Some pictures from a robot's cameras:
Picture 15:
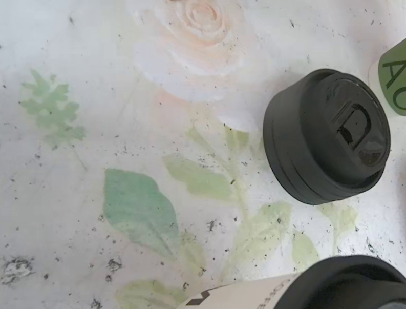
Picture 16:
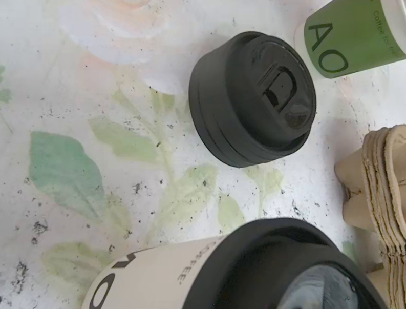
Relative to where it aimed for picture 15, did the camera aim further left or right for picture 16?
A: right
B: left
A
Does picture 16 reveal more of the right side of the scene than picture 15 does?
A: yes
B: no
A
